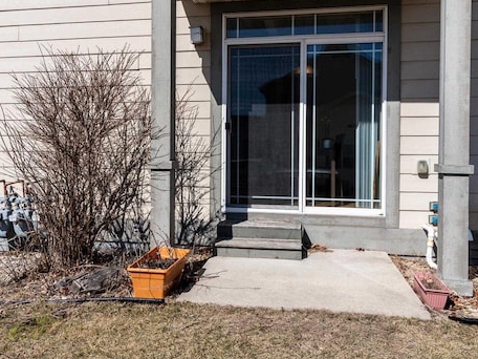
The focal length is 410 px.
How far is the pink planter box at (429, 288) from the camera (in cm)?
295.0
